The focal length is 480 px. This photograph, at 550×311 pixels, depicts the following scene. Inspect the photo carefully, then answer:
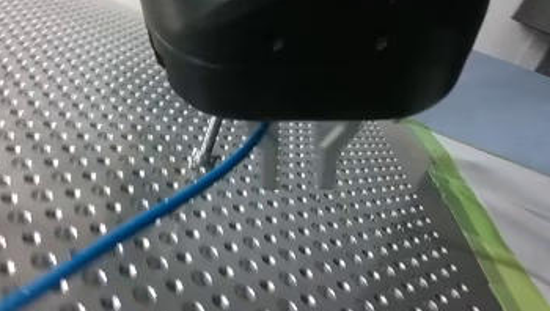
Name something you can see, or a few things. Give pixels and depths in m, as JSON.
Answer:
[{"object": "post", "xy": [209, 140], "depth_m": 0.306}]

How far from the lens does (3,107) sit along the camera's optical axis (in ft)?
0.903

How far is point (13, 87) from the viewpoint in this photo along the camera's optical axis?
304 mm

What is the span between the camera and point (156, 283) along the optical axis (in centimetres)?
19.2

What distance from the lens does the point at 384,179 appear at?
405 mm

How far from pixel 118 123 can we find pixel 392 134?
0.342 m

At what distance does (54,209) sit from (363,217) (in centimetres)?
19.5

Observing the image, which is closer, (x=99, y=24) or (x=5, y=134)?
(x=5, y=134)

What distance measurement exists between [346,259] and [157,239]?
10.6 cm

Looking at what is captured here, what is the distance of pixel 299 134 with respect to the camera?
1.418 ft

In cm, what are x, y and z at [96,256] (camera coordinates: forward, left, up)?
(19.1, 7.2, -4.1)

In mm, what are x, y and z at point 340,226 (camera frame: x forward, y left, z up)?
(297, -40, -44)

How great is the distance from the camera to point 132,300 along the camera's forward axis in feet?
0.587

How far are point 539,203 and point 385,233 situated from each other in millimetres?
322

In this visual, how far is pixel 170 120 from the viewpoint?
351 millimetres

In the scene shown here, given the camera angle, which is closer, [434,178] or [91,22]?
[434,178]

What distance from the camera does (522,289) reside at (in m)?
0.313

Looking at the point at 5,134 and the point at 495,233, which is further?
the point at 495,233
